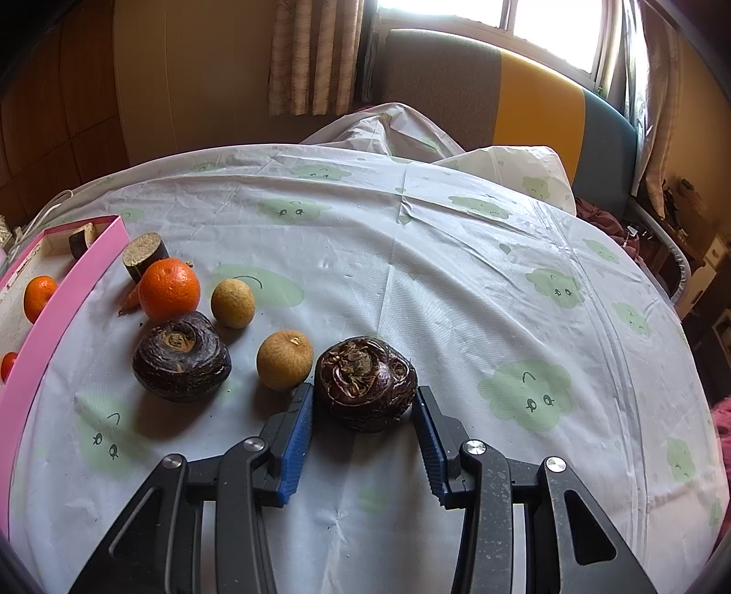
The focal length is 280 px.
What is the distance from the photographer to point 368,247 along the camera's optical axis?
196mm

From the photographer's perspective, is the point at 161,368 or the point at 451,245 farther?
the point at 451,245

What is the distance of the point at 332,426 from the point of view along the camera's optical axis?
0.371 ft

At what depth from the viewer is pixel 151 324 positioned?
5.44 inches

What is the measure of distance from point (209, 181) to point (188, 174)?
2.15 inches

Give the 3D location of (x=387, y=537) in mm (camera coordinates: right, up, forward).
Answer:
(9, -83, 83)

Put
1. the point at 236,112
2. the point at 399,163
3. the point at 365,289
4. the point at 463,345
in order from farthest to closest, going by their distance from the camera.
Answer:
1. the point at 236,112
2. the point at 399,163
3. the point at 365,289
4. the point at 463,345

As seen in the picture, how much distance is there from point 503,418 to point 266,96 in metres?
1.277

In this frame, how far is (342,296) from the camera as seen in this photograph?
6.48 inches

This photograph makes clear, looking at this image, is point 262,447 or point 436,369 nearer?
point 262,447

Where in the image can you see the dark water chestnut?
(365, 383)

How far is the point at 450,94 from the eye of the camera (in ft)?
2.099

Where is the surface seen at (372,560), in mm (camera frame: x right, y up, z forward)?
(3, -90, 76)

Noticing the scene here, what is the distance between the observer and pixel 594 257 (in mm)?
239

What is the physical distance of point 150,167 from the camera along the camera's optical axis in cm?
27.9

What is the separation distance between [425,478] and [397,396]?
0.038m

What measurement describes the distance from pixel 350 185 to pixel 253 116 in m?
1.062

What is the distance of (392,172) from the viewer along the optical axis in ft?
0.975
